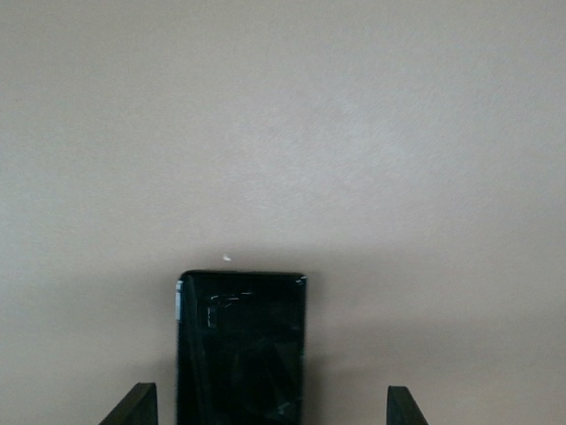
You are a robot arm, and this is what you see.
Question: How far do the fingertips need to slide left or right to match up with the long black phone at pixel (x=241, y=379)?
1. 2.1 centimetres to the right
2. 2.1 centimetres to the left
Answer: 2. 2.1 centimetres to the left

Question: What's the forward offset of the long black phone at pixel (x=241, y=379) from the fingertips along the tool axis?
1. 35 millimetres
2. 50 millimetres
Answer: 2. 50 millimetres

